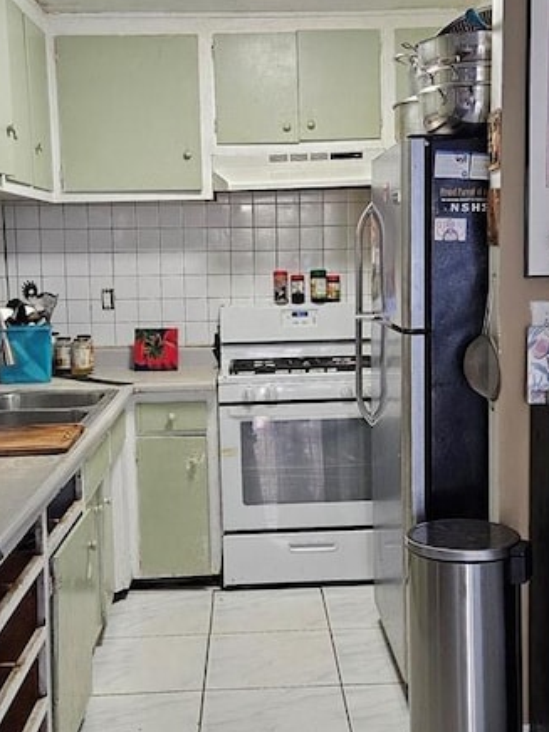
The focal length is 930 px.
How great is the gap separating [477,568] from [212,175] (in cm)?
218

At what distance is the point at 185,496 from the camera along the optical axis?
3771 mm

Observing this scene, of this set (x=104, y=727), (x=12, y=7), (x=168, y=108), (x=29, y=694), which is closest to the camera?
(x=29, y=694)

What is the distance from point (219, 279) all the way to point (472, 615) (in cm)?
233

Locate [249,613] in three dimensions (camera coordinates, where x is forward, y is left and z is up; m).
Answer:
(3.59, 0.10, -0.95)

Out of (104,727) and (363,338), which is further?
(363,338)

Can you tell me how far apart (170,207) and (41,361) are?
96cm

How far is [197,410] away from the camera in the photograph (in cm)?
375

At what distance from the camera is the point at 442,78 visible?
2.62 meters

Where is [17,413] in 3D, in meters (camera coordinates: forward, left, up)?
(3.31, 0.92, -0.17)

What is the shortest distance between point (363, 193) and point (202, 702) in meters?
2.37

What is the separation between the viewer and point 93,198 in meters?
3.90

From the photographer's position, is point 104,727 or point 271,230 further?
point 271,230

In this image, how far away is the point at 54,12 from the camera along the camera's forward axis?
374 cm

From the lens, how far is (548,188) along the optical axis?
244 cm

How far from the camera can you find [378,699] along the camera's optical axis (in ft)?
9.54

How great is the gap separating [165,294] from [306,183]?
3.07 feet

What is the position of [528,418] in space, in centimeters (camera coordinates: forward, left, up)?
(252, -69, -14)

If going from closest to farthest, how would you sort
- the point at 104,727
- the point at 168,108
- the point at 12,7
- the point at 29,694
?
the point at 29,694, the point at 104,727, the point at 12,7, the point at 168,108

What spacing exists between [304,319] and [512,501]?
1.58 m

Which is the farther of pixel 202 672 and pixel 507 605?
pixel 202 672

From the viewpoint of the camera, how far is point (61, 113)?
382 centimetres

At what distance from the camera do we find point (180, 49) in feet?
12.5
